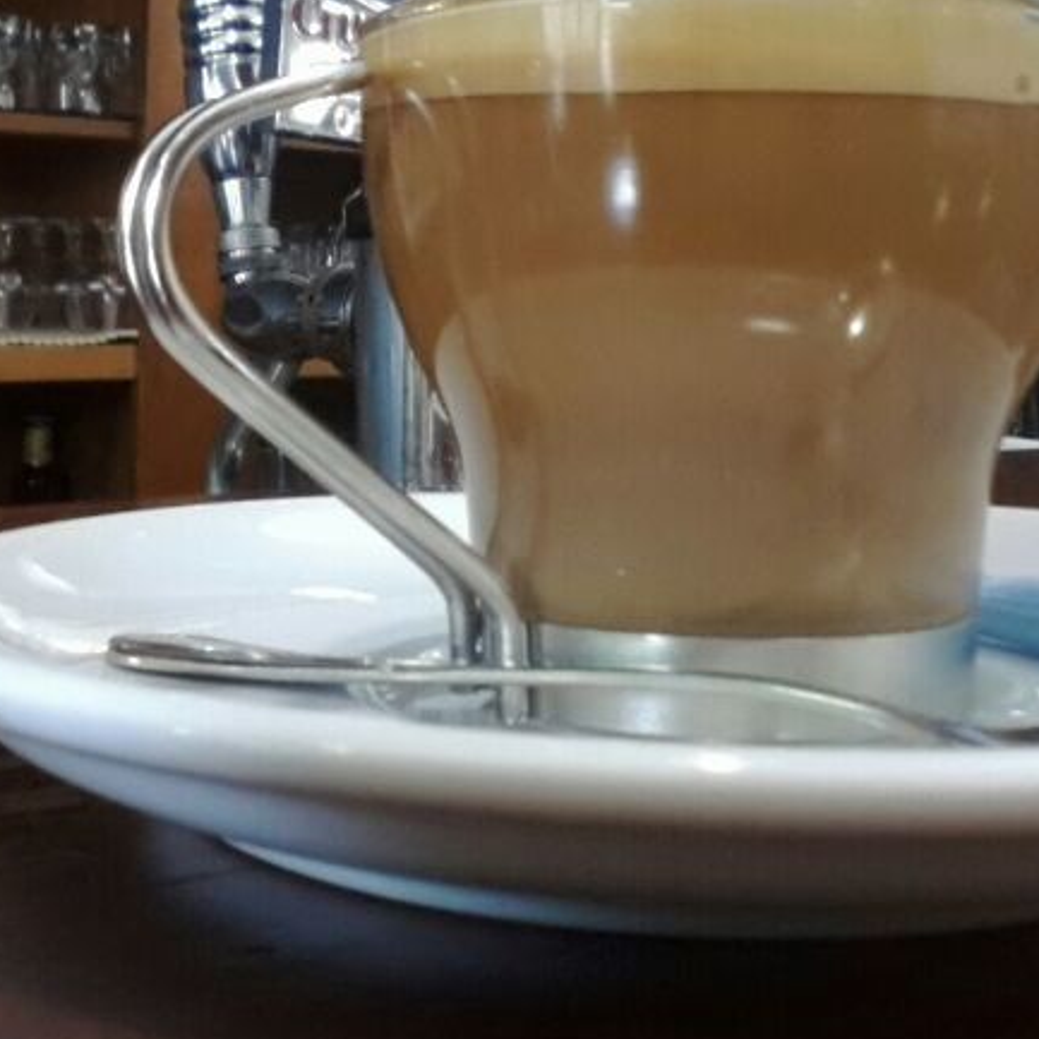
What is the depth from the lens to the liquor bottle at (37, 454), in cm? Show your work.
Opposite edges: (40, 415), (40, 504)
True span parallel to the image plane ≈ 7.9 cm
Apparent span = 504 − 415 = 89 px
Focal length ≈ 2000 px
Distance = focal length × true span ÷ apparent span = 2000 × 7.9 ÷ 89 = 177.5 cm
